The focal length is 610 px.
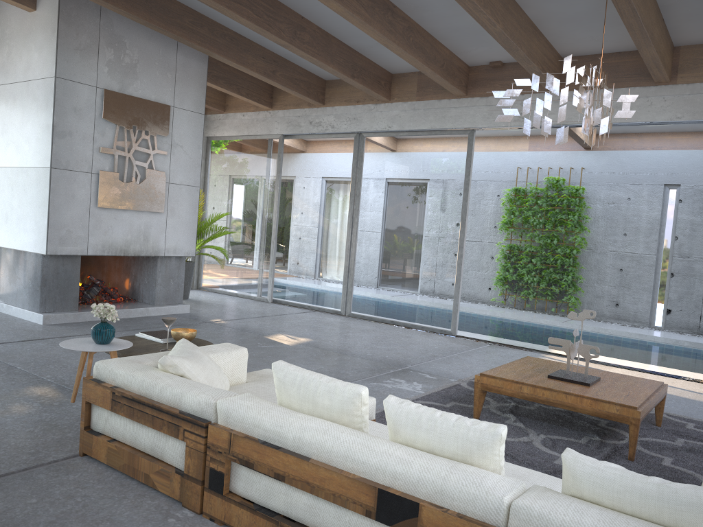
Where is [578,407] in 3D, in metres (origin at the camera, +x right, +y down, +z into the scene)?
(1.49, 0.94, 3.99)

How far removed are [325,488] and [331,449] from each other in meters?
0.14

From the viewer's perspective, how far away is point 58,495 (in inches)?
109

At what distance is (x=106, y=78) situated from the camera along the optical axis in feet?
22.9

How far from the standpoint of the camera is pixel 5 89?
7.14 metres

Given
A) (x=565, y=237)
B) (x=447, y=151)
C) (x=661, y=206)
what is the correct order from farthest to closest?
(x=565, y=237) → (x=661, y=206) → (x=447, y=151)

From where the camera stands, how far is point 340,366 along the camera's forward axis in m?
5.80

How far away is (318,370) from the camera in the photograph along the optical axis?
556 centimetres

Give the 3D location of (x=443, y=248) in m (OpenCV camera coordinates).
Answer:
(1.24, -0.20, 8.22)

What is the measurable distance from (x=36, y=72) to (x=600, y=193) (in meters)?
9.07

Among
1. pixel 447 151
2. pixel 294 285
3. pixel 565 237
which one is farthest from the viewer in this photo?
pixel 565 237

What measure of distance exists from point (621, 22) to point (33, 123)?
6304 mm

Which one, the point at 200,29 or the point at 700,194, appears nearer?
the point at 200,29

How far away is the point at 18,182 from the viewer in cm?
697

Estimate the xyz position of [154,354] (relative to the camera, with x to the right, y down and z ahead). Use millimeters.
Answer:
(-1115, 515, 3450)

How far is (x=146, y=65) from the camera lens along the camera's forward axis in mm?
7373

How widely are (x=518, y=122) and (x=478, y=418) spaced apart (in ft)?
14.2

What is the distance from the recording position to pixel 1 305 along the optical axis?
7.19 m

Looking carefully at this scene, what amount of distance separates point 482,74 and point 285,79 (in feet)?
8.81

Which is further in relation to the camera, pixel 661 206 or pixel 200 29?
pixel 661 206

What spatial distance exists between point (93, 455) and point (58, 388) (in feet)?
4.70

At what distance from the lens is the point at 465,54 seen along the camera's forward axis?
7430 millimetres

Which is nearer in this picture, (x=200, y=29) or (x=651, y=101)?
(x=651, y=101)
